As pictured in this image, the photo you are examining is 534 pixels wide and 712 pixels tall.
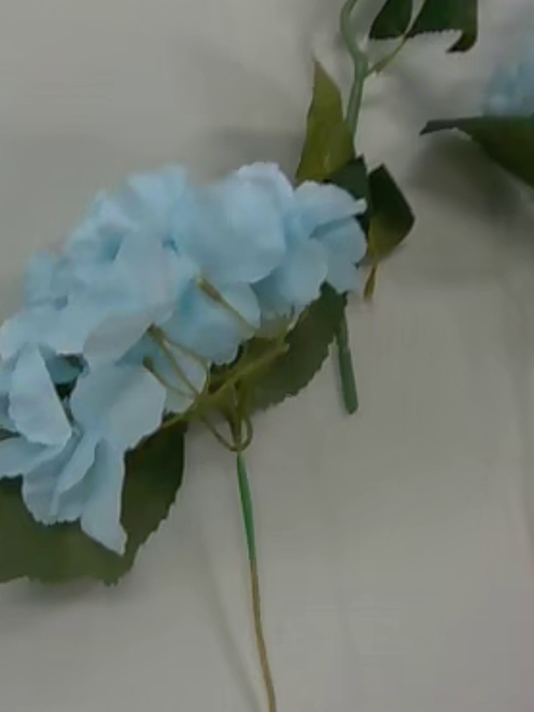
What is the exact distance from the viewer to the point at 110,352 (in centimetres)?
25.2

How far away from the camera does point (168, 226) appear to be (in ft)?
0.839

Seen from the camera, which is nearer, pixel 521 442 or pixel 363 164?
pixel 363 164

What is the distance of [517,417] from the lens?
42.1 cm

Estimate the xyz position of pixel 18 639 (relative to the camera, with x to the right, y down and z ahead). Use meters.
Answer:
(-0.096, 0.110, 0.287)

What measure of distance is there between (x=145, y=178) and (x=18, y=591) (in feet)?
0.544

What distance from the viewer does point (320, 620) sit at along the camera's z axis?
35.2 cm

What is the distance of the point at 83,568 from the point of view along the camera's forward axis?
0.878 ft

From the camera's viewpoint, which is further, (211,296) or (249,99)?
(249,99)

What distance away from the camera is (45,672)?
0.955ft

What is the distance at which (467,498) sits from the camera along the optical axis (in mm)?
399

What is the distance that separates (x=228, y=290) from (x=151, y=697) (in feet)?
0.568

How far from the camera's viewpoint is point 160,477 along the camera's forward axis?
0.312 metres

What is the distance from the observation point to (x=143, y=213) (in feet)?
0.823

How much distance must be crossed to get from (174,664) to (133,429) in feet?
0.395

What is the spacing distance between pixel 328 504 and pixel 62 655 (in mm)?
136

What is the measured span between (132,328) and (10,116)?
0.117 m

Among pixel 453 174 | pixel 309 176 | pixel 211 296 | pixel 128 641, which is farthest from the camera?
pixel 453 174

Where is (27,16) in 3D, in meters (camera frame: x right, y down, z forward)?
(-0.101, -0.144, 0.307)

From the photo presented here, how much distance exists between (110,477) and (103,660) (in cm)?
9.6

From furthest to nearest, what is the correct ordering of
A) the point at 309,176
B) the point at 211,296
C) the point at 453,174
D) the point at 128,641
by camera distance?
the point at 453,174 > the point at 309,176 > the point at 128,641 > the point at 211,296

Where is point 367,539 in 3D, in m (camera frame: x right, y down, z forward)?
(0.047, 0.087, 0.368)
